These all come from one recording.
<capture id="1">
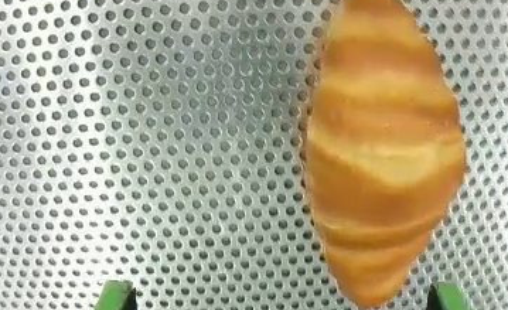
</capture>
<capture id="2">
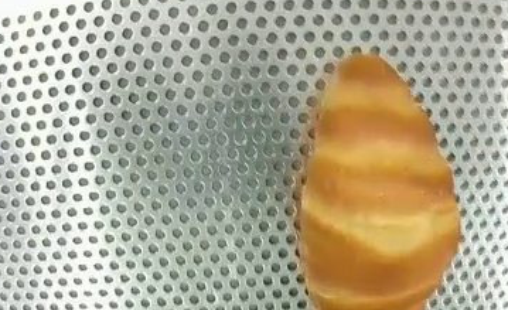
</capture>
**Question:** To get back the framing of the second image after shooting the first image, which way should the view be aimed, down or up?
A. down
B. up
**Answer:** B

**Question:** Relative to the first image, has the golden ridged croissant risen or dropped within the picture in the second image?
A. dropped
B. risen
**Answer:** A

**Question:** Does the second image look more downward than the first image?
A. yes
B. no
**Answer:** B

